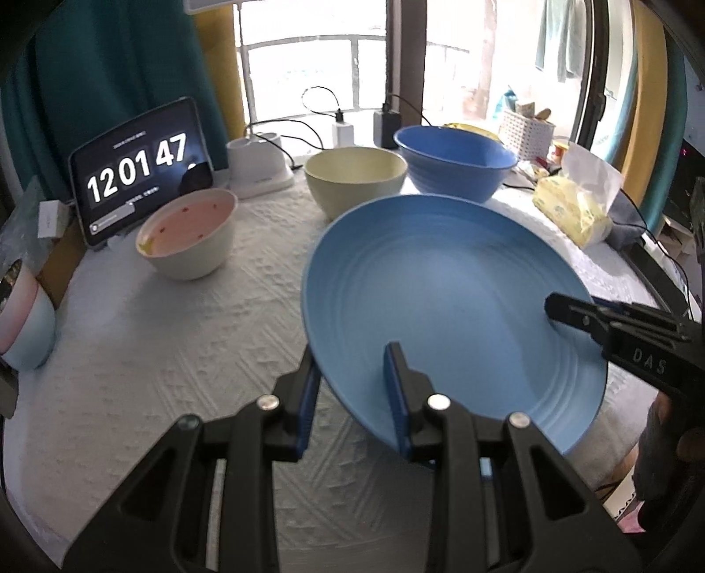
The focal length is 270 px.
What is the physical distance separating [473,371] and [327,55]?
2067 millimetres

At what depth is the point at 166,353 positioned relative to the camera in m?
0.19

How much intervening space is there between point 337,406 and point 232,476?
0.13 metres

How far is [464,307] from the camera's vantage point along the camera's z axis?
0.16 meters

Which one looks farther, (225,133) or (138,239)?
(225,133)

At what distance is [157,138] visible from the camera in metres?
0.30

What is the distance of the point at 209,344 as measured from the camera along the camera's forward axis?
20.1 centimetres

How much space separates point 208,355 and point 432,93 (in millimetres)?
2395

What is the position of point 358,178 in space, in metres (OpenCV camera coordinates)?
(0.011, -0.142, 0.341)

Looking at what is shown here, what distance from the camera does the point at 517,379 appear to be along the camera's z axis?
0.12 m

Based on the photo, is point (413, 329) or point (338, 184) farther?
point (338, 184)

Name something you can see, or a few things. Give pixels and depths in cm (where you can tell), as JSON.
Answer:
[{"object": "large blue bowl", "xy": [454, 163], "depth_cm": 24.8}, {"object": "pink-lined bowl", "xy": [187, 238], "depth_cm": 27.9}, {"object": "cream bowl", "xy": [355, 176]}]

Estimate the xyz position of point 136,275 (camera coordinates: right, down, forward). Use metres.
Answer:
(-0.264, -0.012, 0.256)

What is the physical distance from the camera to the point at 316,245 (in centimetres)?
14.0

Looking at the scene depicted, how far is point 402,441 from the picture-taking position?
71 millimetres

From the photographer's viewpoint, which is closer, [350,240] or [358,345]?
[358,345]

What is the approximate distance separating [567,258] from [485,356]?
0.25 metres

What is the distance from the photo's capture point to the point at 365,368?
0.395 ft
